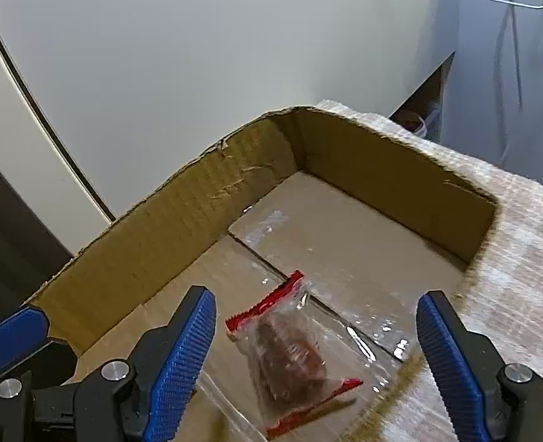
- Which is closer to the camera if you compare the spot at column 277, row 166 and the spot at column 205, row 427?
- I'd say the spot at column 205, row 427.
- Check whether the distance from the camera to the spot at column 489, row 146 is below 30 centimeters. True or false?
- False
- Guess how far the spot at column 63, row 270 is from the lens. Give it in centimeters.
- The camera is 20.9 centimeters from the spot at column 63, row 270.
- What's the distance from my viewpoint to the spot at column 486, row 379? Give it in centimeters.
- The spot at column 486, row 379 sits about 7.0 centimeters away.
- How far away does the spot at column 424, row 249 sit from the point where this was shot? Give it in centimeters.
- Close to 22.7 centimeters.
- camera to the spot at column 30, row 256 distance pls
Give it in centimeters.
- Estimated at 35.2 centimeters.
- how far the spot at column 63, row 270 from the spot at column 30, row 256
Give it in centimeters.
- Roughly 19.5 centimeters in a straight line.
